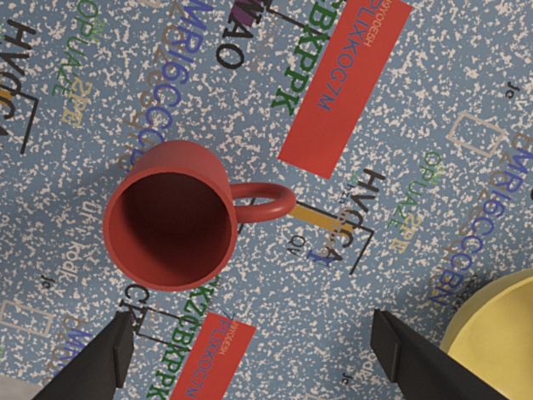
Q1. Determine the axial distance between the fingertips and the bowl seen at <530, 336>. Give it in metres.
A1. About 0.176 metres.

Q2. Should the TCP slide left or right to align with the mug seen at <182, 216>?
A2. Pretty sure it's left.

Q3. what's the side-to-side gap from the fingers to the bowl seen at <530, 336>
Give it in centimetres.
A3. 23.5 centimetres right, approximately.

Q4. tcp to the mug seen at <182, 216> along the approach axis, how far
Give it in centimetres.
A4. 17.0 centimetres forward.

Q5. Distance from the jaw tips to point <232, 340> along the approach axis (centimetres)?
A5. 17.4 centimetres ahead.

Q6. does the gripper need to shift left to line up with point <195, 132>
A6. Yes

